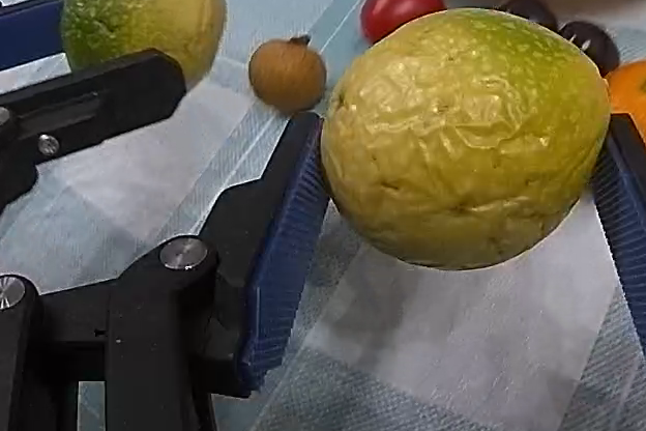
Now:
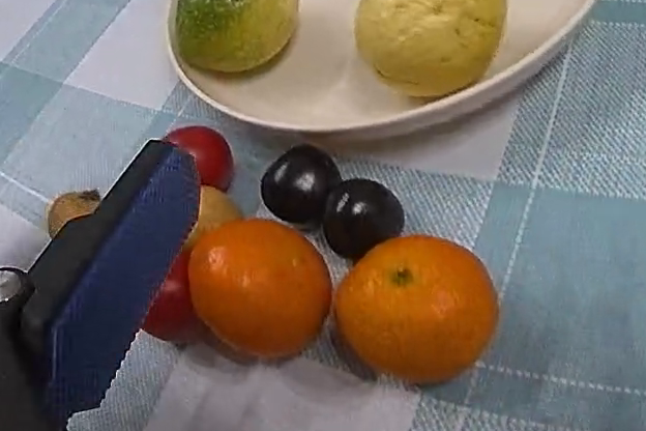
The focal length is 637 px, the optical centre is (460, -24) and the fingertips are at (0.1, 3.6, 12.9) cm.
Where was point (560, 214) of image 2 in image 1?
out of view
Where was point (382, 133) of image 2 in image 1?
out of view
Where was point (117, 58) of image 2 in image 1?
out of view
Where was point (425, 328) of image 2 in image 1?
out of view
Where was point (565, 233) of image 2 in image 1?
out of view
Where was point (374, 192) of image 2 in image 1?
[595, 32]
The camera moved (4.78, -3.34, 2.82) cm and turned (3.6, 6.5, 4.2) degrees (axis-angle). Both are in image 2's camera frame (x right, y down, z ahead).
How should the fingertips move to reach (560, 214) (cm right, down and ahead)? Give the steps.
In image 1: out of view, so can't triangulate
Depth ~ 17.4 cm
Right of the camera ~ 2.9 cm
Down from the camera ~ 6.9 cm
From the fingertips = (right, down, depth) - fingertips = (2.9, 6.9, 17.4) - (0.1, 3.6, 12.9) = (2.8, 3.3, 4.5) cm
Would closing now pinch that exact spot? no
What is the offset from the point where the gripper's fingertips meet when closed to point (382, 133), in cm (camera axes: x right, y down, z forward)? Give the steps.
In image 1: out of view, so can't triangulate
Depth ~ 19.2 cm
Right of the camera = (x - centre x) * depth / focal length = (382 - 460) * 19.2 / 637 = -2.4 cm
Down from the camera = (y - centre y) * depth / focal length = (133 - (-24)) * 19.2 / 637 = 4.7 cm
From the fingertips = (right, down, depth) - fingertips = (-2.4, 4.7, 19.2) - (0.1, 3.6, 12.9) = (-2.5, 1.1, 6.3) cm
Would closing now pinch that exact spot? no
